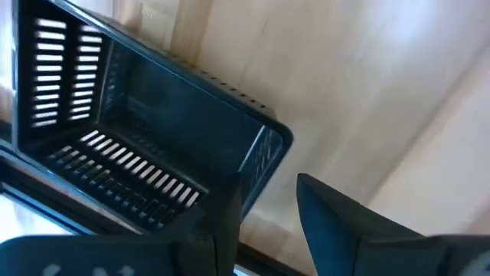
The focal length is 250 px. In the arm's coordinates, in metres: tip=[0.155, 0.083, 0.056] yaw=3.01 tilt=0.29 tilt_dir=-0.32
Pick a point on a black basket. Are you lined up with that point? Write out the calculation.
Black basket: at (146, 146)
Spot straight below the gripper: (278, 165)
Error right in the picture ≈ -0.119 m
Error up in the picture ≈ -0.015 m (measured in the arm's xy plane; from this camera angle, the point appears above the landing spot)
Picture right, in the arm's axes = (cos(yaw), sin(yaw)) = (cos(3.01), sin(3.01)) = (-0.991, 0.131)
Picture up, in the arm's axes = (-sin(yaw), cos(yaw)) = (-0.131, -0.991)
Move = error right * picture right + error up * picture up = -0.119 * (-0.991, 0.131) + (-0.015) * (-0.131, -0.991) = (0.120, -0.001) m
Goal = tip + move = (0.155, 0.083) + (0.120, -0.001) = (0.275, 0.082) m
Distance to move = sqrt(0.120^2 + (-0.001)^2) = 0.120 m
Lined up (within 0.02 m)? 0.120 >= 0.02, so no
